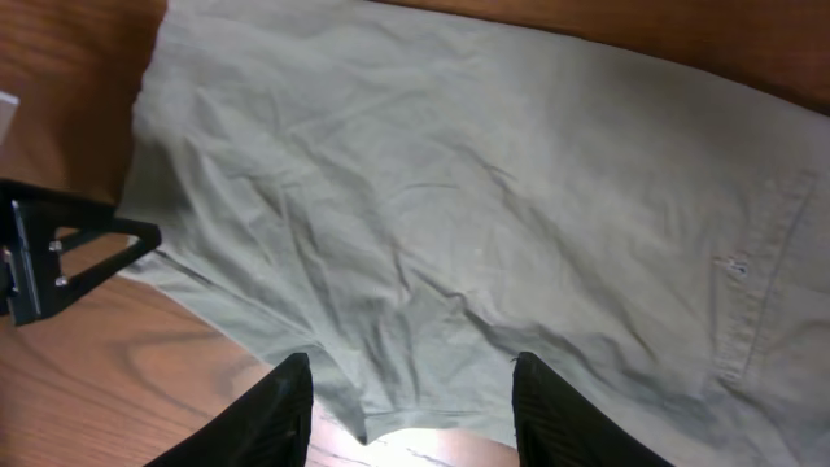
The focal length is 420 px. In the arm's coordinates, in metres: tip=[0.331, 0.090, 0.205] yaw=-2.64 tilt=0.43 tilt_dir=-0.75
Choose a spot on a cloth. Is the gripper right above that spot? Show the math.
Cloth: pixel (448, 192)
Going straight down, the gripper lands at: (454, 273)
Gap right in the picture ≈ -0.004 m
Gap up in the picture ≈ 0.058 m
Picture right, in the arm's axes = (cos(yaw), sin(yaw)) = (cos(-2.64), sin(-2.64)) = (-0.877, -0.481)
Picture up, in the arm's axes = (-sin(yaw), cos(yaw)) = (0.481, -0.877)
Move = gap right * picture right + gap up * picture up = -0.004 * (-0.877, -0.481) + 0.058 * (0.481, -0.877) = (0.031, -0.049) m
Goal = tip + move = (0.331, 0.090) + (0.031, -0.049) = (0.362, 0.041) m
Distance to move = sqrt(0.031^2 + (-0.049)^2) = 0.058 m
Lined up (within 0.02 m)? 0.058 >= 0.02, so no
